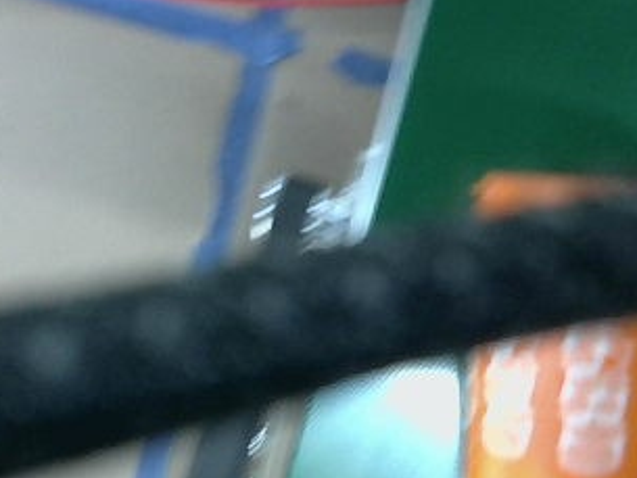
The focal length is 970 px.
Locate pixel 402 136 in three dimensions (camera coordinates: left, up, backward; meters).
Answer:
(-0.018, 0.022, -0.212)

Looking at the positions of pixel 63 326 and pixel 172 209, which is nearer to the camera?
pixel 63 326

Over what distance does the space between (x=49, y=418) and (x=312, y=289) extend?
5.3cm

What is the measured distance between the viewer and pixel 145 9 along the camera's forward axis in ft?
0.952

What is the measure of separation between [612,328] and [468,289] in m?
0.028

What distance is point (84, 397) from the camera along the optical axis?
0.564 feet

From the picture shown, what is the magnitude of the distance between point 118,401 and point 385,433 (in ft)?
0.227

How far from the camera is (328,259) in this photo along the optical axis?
0.195 metres

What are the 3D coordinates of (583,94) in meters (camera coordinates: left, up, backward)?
(-0.057, 0.031, -0.205)

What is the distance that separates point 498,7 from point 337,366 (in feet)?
0.275

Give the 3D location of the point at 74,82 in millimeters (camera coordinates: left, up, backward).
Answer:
(72, 46, -296)

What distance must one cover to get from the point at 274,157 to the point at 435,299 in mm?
115

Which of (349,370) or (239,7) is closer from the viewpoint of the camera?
(349,370)

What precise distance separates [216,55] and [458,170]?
4.15 inches

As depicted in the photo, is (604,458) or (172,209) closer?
(604,458)

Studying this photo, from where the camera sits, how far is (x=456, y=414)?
216mm

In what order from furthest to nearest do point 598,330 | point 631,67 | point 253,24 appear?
point 253,24
point 631,67
point 598,330

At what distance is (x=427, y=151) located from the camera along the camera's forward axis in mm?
211

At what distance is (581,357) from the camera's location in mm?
179

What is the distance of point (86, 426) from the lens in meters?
0.173

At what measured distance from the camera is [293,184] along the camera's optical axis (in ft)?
0.819

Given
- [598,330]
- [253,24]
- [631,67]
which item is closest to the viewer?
[598,330]

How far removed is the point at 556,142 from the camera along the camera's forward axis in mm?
207
